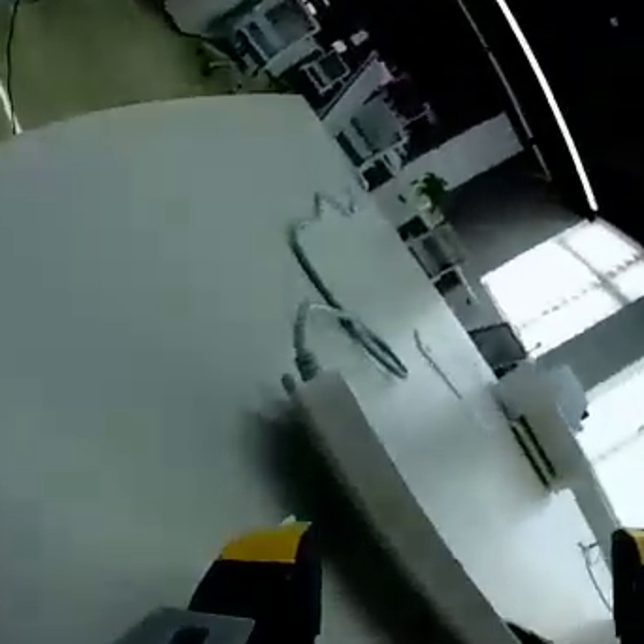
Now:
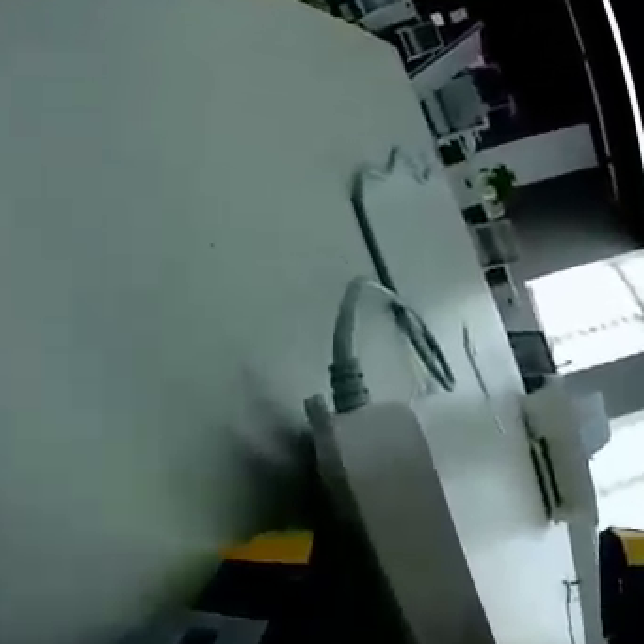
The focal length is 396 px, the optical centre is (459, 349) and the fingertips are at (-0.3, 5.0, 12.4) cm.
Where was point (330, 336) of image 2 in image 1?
[290, 341]
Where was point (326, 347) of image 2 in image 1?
[289, 348]
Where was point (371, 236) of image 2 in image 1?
[313, 271]
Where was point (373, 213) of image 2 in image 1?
[311, 252]
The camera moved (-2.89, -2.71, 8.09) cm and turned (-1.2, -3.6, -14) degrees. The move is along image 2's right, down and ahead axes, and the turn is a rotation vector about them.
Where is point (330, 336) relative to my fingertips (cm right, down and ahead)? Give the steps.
Same point in image 1: (290, 341)
Lens distortion: too large to triangulate
Depth ≈ 18.4 cm
Right of the camera ≈ -6.2 cm
Down from the camera ≈ -0.7 cm
From the fingertips = (right, down, depth) − fingertips = (-6.2, -0.7, 18.4) − (-0.3, 5.0, 12.4) = (-5.9, -5.7, 6.0) cm
If I closed now, would that point be between the fingertips? no
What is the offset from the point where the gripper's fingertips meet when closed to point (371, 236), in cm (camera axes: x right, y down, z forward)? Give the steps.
Same point in image 1: (313, 271)
Lens distortion: small
Corrected for the turn = (313, 271) rotated by (1.2, 3.6, 14) degrees = (363, 234)
Parallax in x = 363 − 371 = -8 px, too small to triangulate
Depth ≈ 26.9 cm
Right of the camera ≈ -6.3 cm
Down from the camera ≈ -8.1 cm
From the fingertips = (right, down, depth) − fingertips = (-6.3, -8.1, 26.9) − (-0.3, 5.0, 12.4) = (-6.0, -13.1, 14.5) cm
If I closed now, would that point be between the fingertips? no
